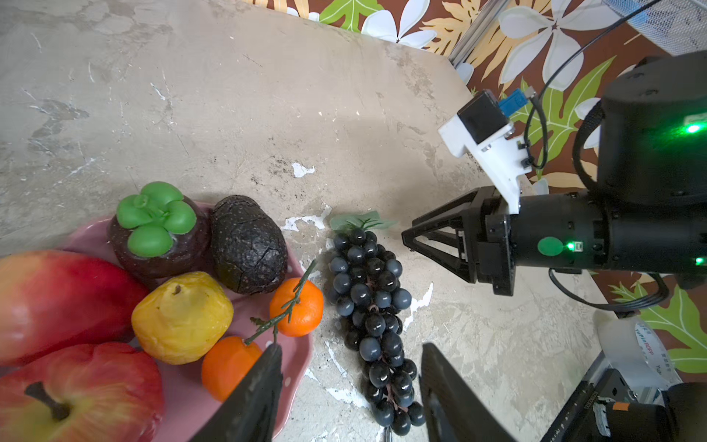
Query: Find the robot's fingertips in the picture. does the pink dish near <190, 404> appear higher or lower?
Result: lower
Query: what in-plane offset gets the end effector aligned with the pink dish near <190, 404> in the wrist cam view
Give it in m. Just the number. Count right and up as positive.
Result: (-0.113, -0.099)
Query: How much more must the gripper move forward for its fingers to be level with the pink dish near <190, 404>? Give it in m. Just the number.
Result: 0.037
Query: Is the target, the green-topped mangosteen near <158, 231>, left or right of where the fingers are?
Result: left
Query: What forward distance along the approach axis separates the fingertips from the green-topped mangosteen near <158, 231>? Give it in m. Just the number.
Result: 0.076
